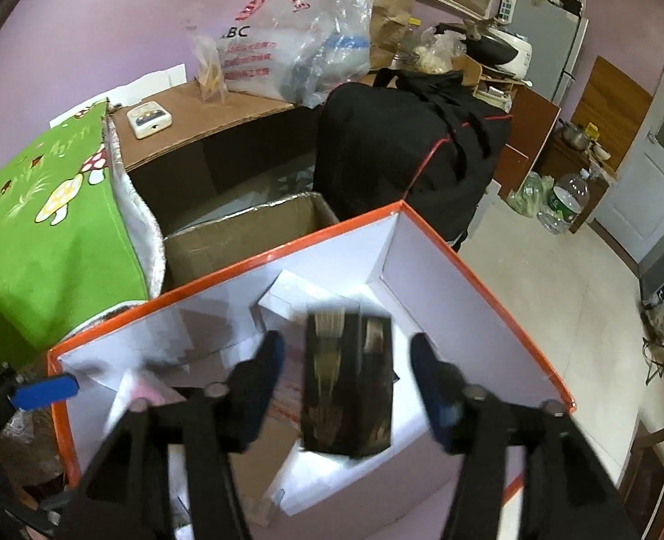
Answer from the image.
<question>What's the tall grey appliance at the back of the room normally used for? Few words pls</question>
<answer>keeping food cold</answer>
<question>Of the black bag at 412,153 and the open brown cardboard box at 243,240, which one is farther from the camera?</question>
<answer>the open brown cardboard box</answer>
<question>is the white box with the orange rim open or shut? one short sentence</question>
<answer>The box is open.</answer>
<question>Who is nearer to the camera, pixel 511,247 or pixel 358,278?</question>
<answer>pixel 358,278</answer>
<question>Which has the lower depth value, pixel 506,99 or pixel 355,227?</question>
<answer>pixel 355,227</answer>
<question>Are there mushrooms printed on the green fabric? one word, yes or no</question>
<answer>Yes</answer>
